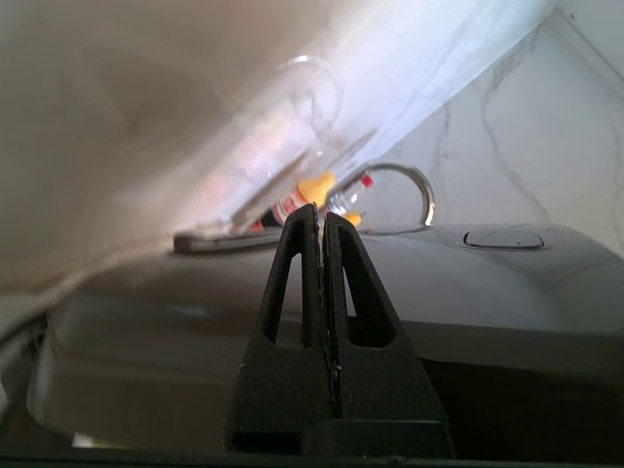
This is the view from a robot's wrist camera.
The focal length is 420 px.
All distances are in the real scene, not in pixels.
range the spot at pixel 103,17 to the spot at pixel 230,86	15.5 cm.
lens-to-spot at pixel 5,159 distance	25.9 cm.
the spot at pixel 240,52 depth estimate	34.2 cm.
distance from camera to the spot at pixel 58,167	30.1 cm.
the spot at pixel 309,92 camera depth	49.9 cm.
depth reading for the spot at pixel 230,86	37.3 cm.
estimated 3D distance, the spot at pixel 21,115 to the spot at pixel 240,52	17.3 cm.
depth of the spot at pixel 21,115	23.9 cm.
